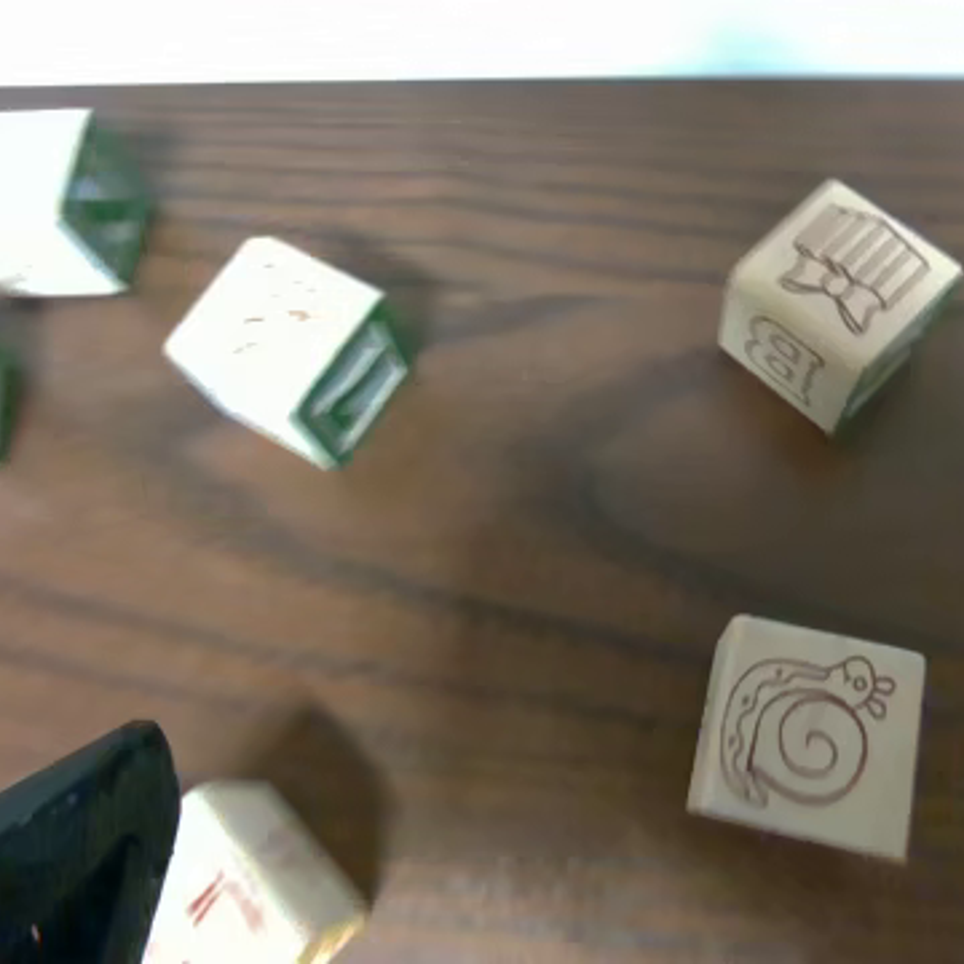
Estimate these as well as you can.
How much space is there between your fingertips and the block at (x=844, y=282)? (in cm)
11.0
